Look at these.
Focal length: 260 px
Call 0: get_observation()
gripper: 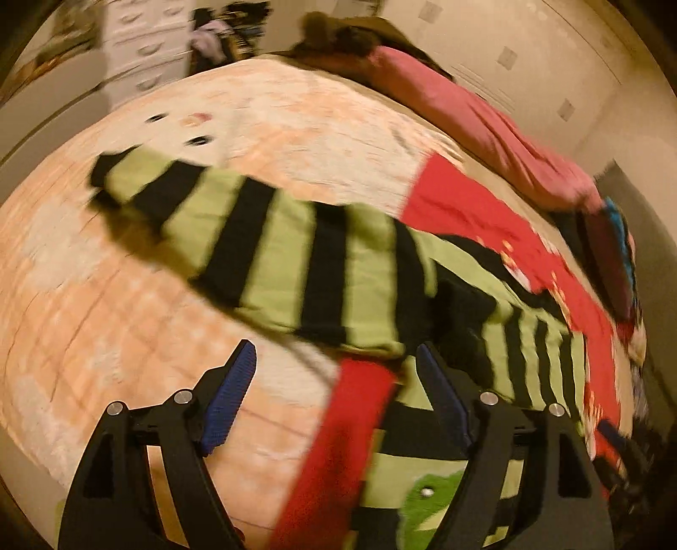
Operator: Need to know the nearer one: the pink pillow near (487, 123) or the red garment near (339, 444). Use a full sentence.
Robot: Of the pink pillow near (487, 123) and the red garment near (339, 444), the one in front from the camera's view is the red garment.
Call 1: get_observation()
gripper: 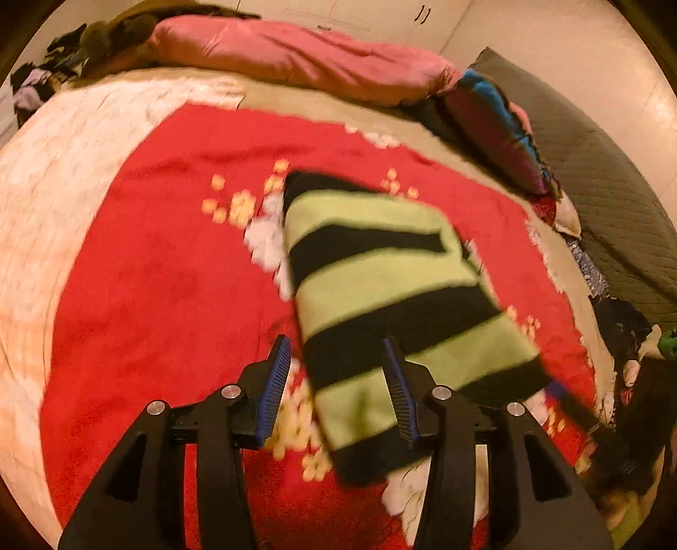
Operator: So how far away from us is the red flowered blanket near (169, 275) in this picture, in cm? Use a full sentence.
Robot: The distance from the camera to the red flowered blanket near (169, 275) comes out to 19.0 cm.
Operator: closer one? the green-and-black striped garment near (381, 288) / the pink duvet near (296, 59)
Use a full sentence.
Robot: Looking at the green-and-black striped garment near (381, 288) and the pink duvet near (296, 59), the camera sits closer to the green-and-black striped garment.
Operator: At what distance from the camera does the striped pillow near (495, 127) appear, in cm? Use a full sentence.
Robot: The estimated depth of the striped pillow near (495, 127) from the camera is 54.9 cm.
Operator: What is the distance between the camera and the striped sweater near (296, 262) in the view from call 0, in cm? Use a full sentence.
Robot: In camera coordinates, the striped sweater near (296, 262) in the view from call 0 has a depth of 23.2 cm.
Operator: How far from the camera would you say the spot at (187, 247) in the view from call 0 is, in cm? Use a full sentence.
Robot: The distance from the camera to the spot at (187, 247) in the view from call 0 is 18.1 cm.
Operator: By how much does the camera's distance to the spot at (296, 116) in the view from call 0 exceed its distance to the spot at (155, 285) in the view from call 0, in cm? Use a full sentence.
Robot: The additional distance from the camera to the spot at (296, 116) in the view from call 0, beyond the spot at (155, 285) in the view from call 0, is 21.5 cm.
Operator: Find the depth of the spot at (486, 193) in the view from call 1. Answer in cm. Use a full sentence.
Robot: From the lens, the spot at (486, 193) in the view from call 1 is about 53.0 cm away.
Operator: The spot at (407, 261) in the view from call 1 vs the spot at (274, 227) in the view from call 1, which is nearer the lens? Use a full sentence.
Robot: Of the spot at (407, 261) in the view from call 1 and the spot at (274, 227) in the view from call 1, the shallower in depth is the spot at (407, 261) in the view from call 1.
